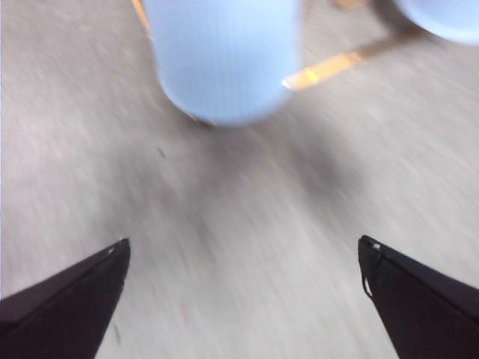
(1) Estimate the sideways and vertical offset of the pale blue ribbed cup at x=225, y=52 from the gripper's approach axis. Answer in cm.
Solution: left by 0.9, then up by 7.2
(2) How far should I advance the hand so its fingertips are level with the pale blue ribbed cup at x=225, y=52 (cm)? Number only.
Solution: 5.6
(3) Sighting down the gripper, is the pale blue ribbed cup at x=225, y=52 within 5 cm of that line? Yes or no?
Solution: No.
